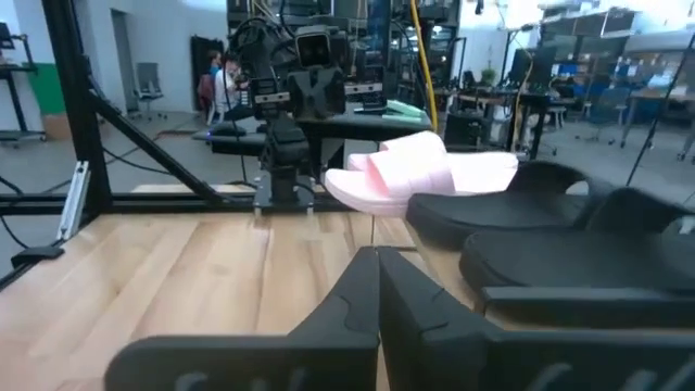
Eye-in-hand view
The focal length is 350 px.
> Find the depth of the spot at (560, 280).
20.6cm.
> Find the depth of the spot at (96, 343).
37.6cm.
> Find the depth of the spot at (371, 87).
46.9cm.
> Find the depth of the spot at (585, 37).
458.8cm.
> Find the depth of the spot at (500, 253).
23.2cm.
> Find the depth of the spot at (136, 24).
519.1cm.
